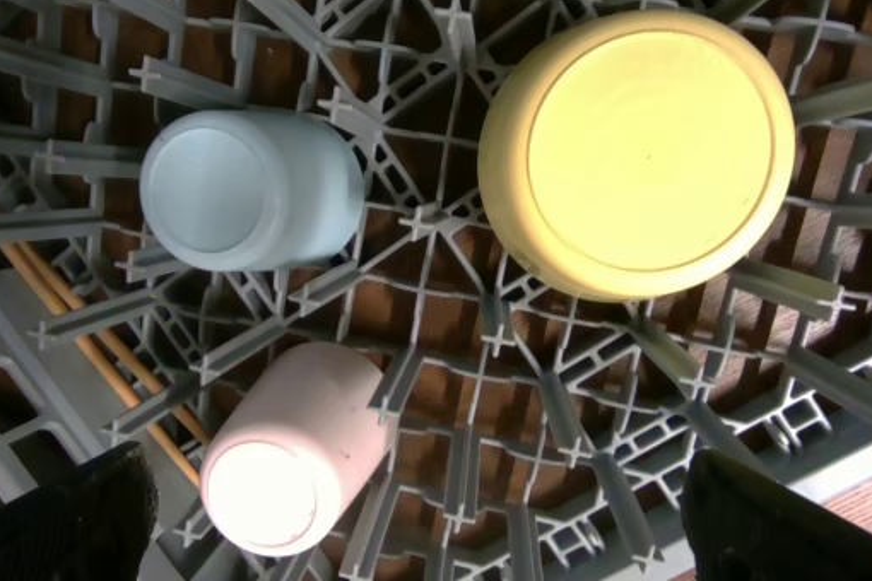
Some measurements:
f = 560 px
Is the light-blue cup at pixel (252,188) left or right of the gripper, and by how much, in centimeters? -> Left 6 centimeters
If the gripper moves 6.1 centimeters in the direction it points, is it still short of the light-blue cup at pixel (252,188), or not? True or false? -> True
gripper cam: up or down to line up with the light-blue cup at pixel (252,188)? -> Up
